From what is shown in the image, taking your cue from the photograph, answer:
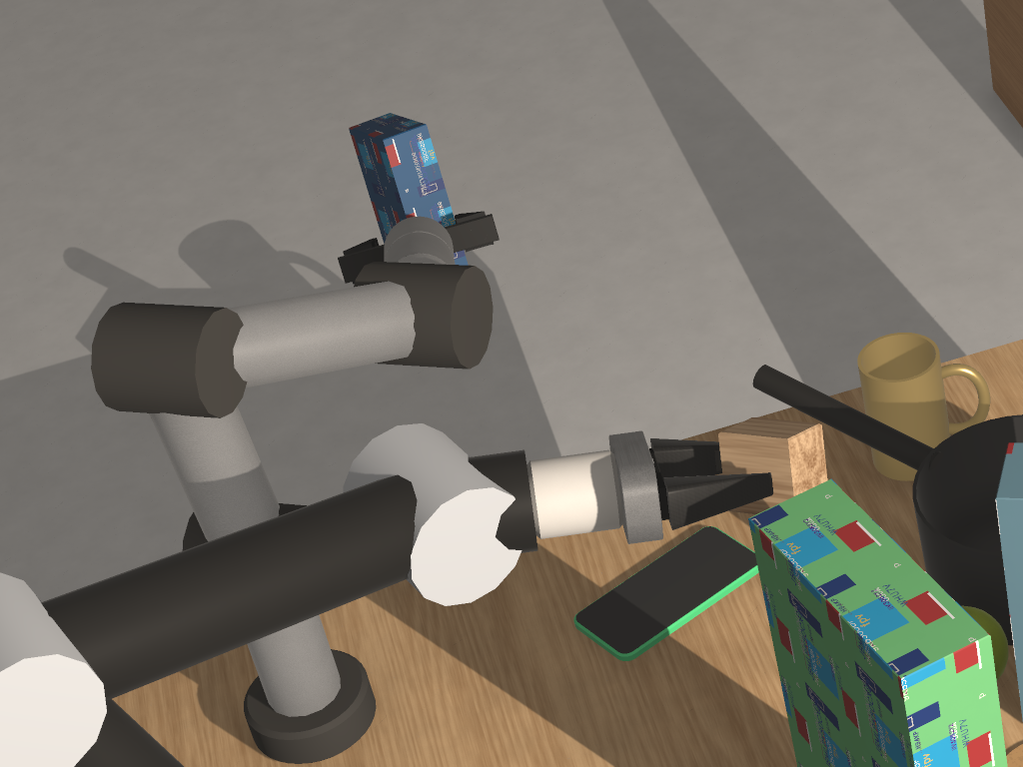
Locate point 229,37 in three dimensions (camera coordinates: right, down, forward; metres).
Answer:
(-0.510, -0.625, 4.612)

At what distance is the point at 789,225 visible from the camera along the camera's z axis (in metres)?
3.766

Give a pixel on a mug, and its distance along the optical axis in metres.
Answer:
(912, 393), 2.095 metres

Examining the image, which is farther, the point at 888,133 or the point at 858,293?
the point at 888,133

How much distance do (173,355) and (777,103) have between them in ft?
7.849

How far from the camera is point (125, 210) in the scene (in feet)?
13.778

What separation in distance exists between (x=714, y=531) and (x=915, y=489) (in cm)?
20.9

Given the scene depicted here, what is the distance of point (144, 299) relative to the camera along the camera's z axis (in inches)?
156.34

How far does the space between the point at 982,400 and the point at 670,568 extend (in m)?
0.295

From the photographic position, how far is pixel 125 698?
2.137 metres

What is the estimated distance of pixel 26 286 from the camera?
13.366 feet

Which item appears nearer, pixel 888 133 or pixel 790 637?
pixel 790 637

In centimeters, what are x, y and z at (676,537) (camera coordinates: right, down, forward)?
(14.0, 13.0, 215.4)

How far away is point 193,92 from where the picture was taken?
4.475 metres

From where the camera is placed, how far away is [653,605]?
2080 mm

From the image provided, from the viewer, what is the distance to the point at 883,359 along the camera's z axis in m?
2.151

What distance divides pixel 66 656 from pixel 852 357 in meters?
2.114

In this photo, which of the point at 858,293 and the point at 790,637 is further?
the point at 858,293
